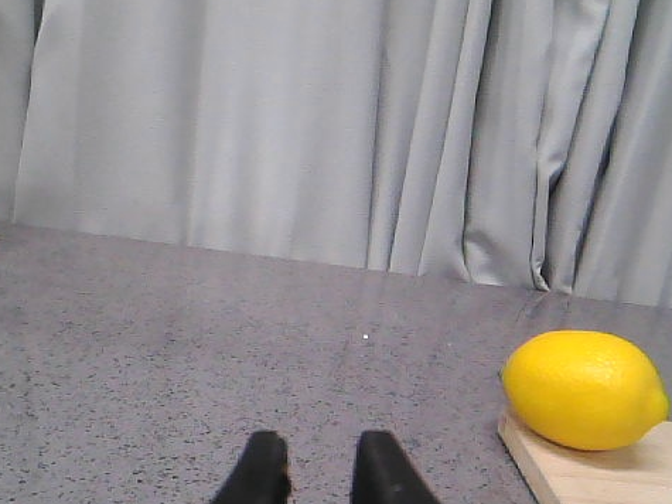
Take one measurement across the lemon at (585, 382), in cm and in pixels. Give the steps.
Physical size ≈ 6.5 cm
Opposite edges: (585, 331), (585, 449)
Size in the image = 449 − 331 = 118 px
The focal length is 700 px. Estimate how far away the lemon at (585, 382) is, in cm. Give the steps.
Depth = focal length × physical size / size in the image = 700 × 6.5 / 118 = 38.6 cm
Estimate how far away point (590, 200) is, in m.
0.76
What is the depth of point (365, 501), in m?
0.10
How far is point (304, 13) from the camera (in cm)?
69.5
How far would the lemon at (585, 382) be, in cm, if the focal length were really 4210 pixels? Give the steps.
Depth = focal length × physical size / size in the image = 4210 × 6.5 / 118 = 231.9 cm
